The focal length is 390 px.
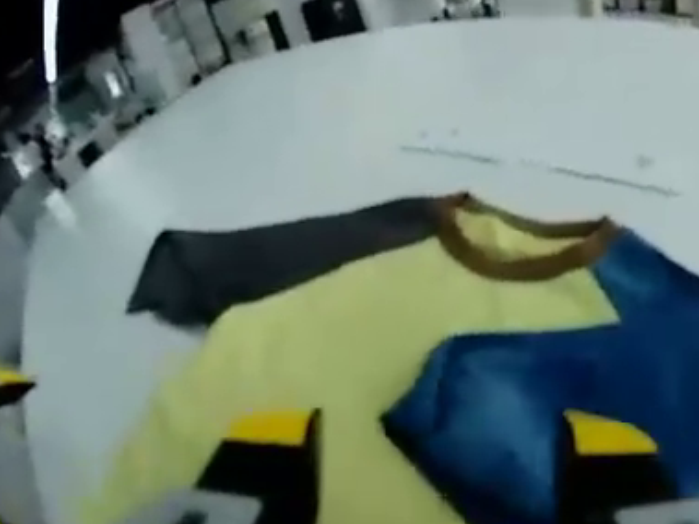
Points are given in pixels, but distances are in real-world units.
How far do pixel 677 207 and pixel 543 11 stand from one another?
2125 millimetres

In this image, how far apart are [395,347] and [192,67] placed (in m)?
5.995

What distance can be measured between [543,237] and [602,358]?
0.340 ft

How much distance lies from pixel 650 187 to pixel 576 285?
0.415 feet

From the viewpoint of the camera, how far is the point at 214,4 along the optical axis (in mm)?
4666

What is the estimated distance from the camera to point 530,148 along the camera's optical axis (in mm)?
328

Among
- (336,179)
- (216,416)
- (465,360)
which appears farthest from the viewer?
(336,179)

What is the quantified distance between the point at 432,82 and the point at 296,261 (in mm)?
373

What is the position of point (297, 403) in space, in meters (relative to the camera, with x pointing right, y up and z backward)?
(-0.034, -0.085, -0.223)

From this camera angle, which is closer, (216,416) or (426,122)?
(216,416)

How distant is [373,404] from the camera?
20.0 cm

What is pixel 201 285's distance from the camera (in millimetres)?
351

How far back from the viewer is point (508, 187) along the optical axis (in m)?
0.303

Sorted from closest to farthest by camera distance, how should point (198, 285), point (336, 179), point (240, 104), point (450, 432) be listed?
point (450, 432) < point (198, 285) < point (336, 179) < point (240, 104)

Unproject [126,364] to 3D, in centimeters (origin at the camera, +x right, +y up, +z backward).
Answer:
(-23.0, -10.4, -33.6)

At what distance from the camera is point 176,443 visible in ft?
0.790

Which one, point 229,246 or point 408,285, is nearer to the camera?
point 408,285

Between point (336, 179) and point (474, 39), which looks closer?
point (336, 179)

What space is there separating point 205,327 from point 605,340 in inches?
11.79

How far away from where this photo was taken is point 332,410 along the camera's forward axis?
0.209 metres

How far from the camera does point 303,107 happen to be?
2.127ft

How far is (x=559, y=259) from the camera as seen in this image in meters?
0.223

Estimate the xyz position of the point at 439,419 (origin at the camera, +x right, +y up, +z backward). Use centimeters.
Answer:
(4.1, -7.9, -17.7)
